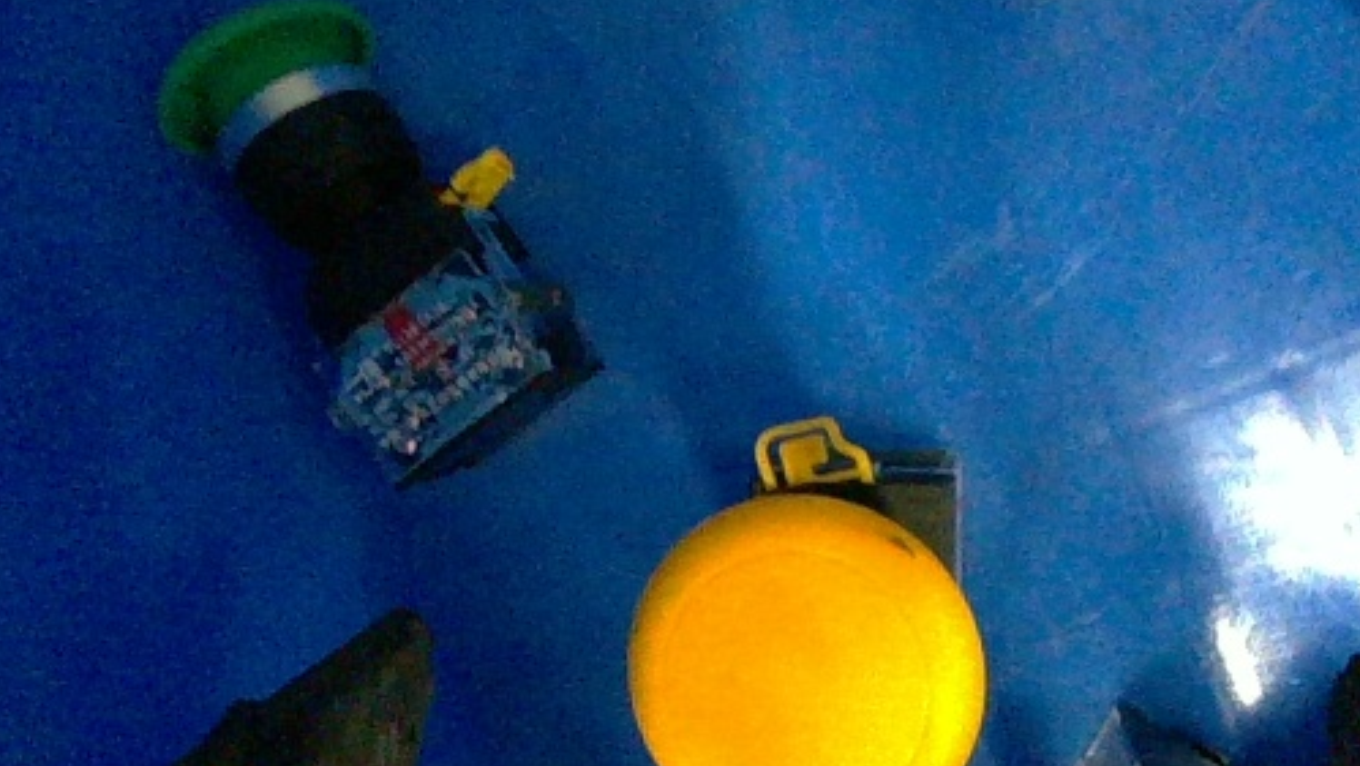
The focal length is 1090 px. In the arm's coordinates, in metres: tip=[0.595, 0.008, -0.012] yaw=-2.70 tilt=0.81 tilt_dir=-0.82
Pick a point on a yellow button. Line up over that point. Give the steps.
Yellow button: pixel (808, 671)
Spot straight below the gripper: (880, 652)
Offset right in the picture ~ -0.008 m
Offset up in the picture ~ -0.002 m
Picture right, in the arm's axes = (cos(yaw), sin(yaw)) = (cos(-2.70), sin(-2.70)) = (-0.904, -0.427)
Picture up, in the arm's axes = (-sin(yaw), cos(yaw)) = (0.427, -0.904)
Move = offset right * picture right + offset up * picture up = -0.008 * (-0.904, -0.427) + (-0.002) * (0.427, -0.904) = (0.006, 0.005) m
New position = tip + move = (0.595, 0.008) + (0.006, 0.005) = (0.601, 0.013) m
Distance to move = sqrt(0.006**2 + 0.005**2) = 0.008 m
Already lined up (within 0.02 m)? 0.008 < 0.02, so yes
